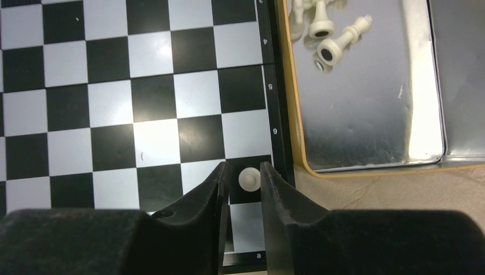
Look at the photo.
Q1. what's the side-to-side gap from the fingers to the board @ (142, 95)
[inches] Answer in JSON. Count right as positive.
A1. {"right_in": -2.9}

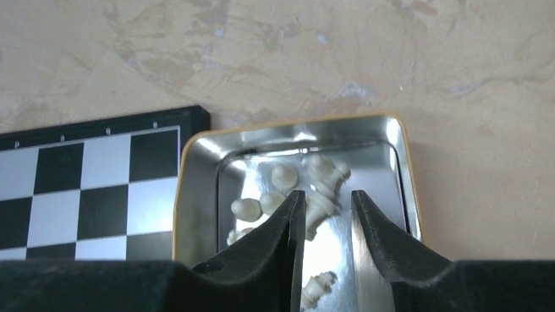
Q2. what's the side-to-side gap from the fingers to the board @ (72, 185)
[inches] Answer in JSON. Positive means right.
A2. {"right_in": -6.3}

